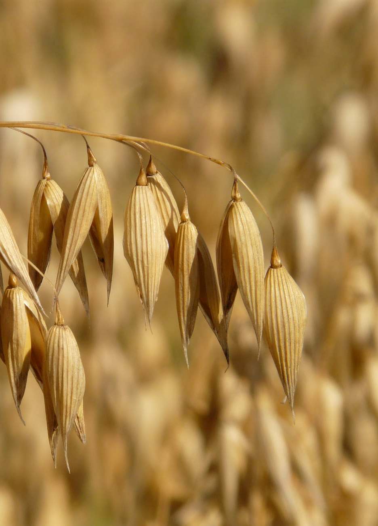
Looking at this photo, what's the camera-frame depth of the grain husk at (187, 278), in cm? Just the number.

13.9

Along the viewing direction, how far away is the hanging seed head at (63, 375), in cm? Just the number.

13.6

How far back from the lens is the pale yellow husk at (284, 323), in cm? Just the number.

14.2

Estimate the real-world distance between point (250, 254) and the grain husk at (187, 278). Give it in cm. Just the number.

1.0

